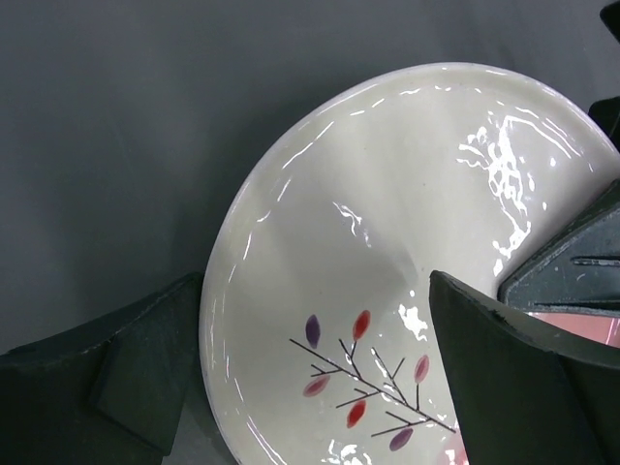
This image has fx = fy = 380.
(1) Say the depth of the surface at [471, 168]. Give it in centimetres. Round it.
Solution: 18
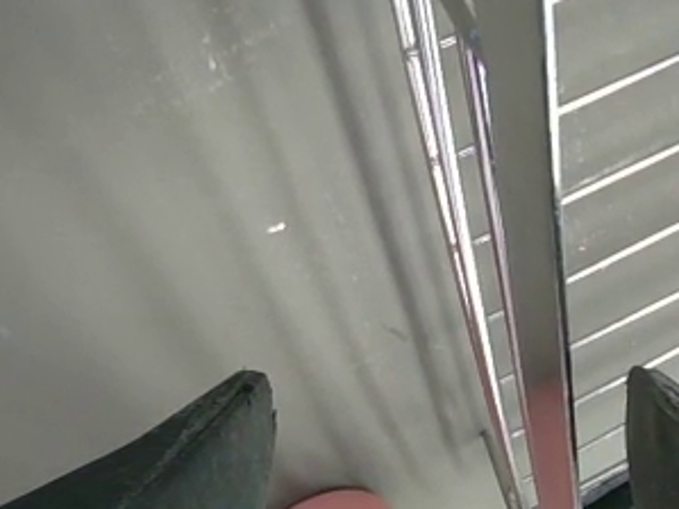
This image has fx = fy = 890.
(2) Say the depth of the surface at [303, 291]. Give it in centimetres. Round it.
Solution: 24
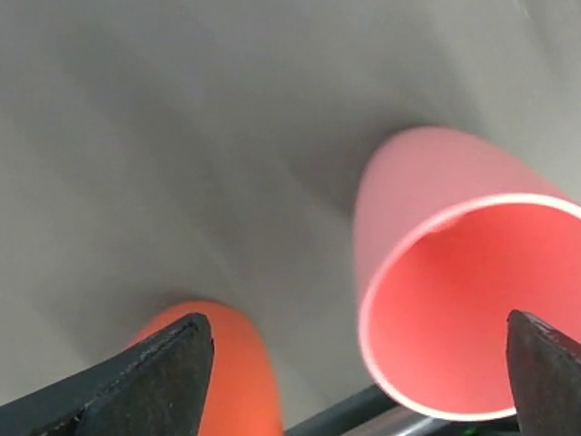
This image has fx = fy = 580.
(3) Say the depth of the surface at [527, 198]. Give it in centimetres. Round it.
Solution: 14
